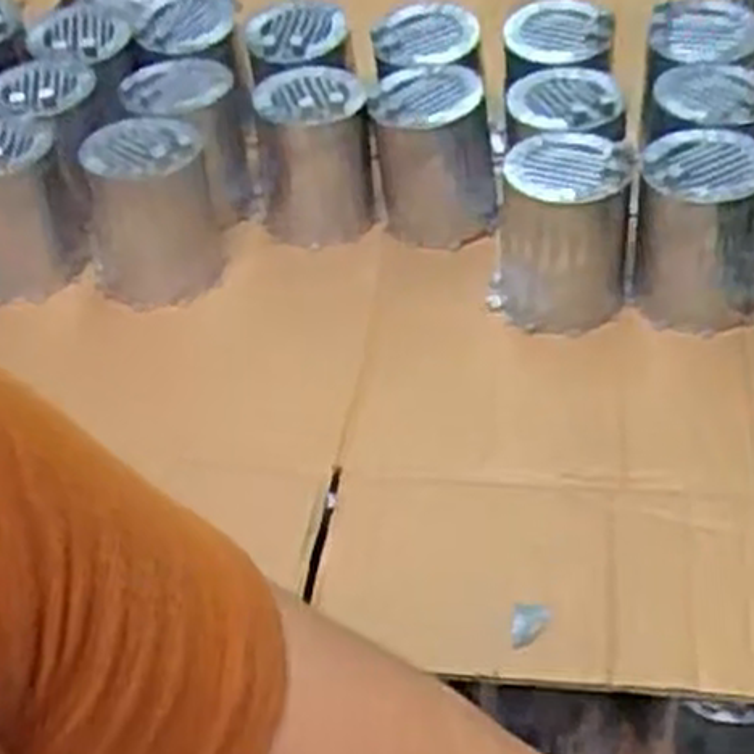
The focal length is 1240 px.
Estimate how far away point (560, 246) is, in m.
0.83
